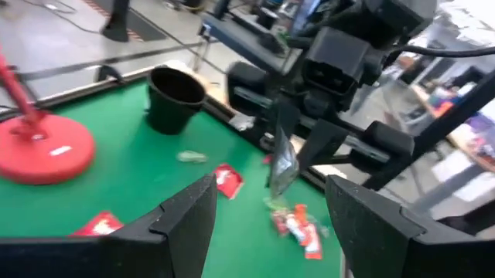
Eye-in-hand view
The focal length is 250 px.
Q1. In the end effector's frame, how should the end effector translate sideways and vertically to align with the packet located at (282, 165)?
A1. The gripper should go 1.7 centimetres to the right and 3.4 centimetres down.

